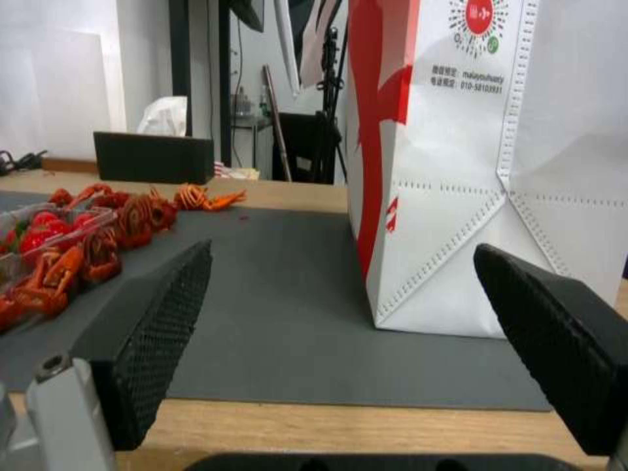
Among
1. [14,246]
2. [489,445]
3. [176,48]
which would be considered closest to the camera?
[489,445]

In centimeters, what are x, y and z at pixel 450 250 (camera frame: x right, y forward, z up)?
(10.8, 25.6, -0.8)

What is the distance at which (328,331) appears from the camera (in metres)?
0.268

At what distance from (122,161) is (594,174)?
78.1cm

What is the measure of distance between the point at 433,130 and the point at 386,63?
5.6 cm

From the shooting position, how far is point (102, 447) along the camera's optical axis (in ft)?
0.203

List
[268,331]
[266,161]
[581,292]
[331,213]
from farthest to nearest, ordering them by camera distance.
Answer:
[266,161] > [331,213] > [268,331] > [581,292]

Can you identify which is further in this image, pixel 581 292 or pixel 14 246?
pixel 14 246

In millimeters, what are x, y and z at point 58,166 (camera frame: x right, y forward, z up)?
(-614, 752, 126)

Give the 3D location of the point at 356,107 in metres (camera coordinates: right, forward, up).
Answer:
(0.041, 0.329, 0.100)

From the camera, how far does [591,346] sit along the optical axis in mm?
75

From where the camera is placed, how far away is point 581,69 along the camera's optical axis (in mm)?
226

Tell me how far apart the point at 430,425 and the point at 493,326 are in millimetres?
116

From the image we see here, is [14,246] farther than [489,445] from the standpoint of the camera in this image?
Yes

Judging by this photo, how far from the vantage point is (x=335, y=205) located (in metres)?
0.634

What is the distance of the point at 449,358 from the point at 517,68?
0.170m

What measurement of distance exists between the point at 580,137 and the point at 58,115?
95.0 cm

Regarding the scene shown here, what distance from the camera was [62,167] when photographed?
752mm

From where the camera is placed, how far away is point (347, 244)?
1.462ft

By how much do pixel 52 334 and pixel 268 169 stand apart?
2.351 metres

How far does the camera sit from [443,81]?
231 millimetres

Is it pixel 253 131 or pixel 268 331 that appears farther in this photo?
pixel 253 131

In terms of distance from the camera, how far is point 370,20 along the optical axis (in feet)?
0.940
